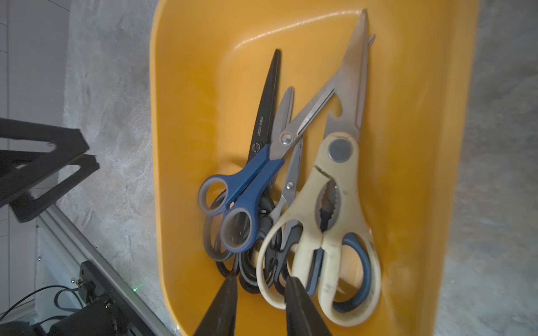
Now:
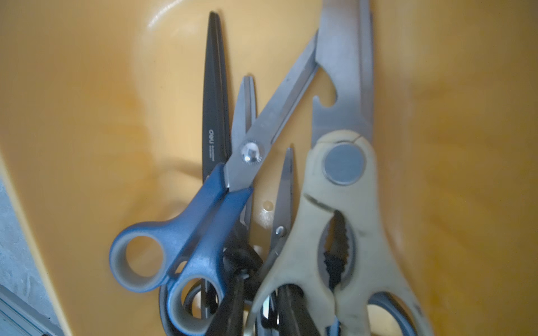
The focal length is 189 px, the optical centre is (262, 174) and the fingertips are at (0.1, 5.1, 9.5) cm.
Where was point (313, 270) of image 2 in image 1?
[312, 212]
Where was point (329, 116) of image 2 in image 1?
[336, 123]
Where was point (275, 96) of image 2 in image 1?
[305, 108]
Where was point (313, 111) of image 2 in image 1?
[327, 118]
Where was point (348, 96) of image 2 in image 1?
[348, 113]
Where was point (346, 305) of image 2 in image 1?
[328, 238]
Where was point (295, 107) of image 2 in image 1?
[316, 115]
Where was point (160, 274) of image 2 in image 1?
[222, 205]
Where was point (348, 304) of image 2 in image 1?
[330, 237]
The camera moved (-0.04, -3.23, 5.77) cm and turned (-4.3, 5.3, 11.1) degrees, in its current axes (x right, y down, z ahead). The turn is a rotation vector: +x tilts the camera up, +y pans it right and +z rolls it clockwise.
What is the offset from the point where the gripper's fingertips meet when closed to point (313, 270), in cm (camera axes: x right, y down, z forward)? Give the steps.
Match in image 1: (312, 212)
Lens distortion: small
With the camera's turn undone = (312, 212) rotated by (4.3, -5.3, -11.1) degrees = (298, 189)
Parallax in y = 189 − 270 = -81 px
Pixels from centre = 189 − 174 = 15 px
Depth = (focal length × move down − pixels from centre × move ahead) ÷ parallax = (189 × (-3.23) − 15 × 5.77) ÷ (-81) = (-610.47 − 86.55) ÷ (-81) = -697.02 ÷ (-81) = 8.6 cm
Right of the camera ≈ 2.3 cm
Down from the camera ≈ 4.1 cm
From the fingertips = (right, down, depth) − fingertips = (2.3, 4.1, 8.6) − (0.1, 5.1, 9.5) = (2.2, -1.0, -0.9) cm
Between the fingers? maybe
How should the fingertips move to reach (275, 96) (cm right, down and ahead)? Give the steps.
Match in image 1: (305, 108)
Lens distortion: small, but non-square pixels can throw off triangulation
Depth ≈ 8.7 cm
Right of the camera ≈ 0.6 cm
Down from the camera ≈ -3.3 cm
From the fingertips = (right, down, depth) − fingertips = (0.6, -3.3, 8.7) − (0.1, 5.1, 9.5) = (0.5, -8.4, -0.8) cm
Between the fingers? no
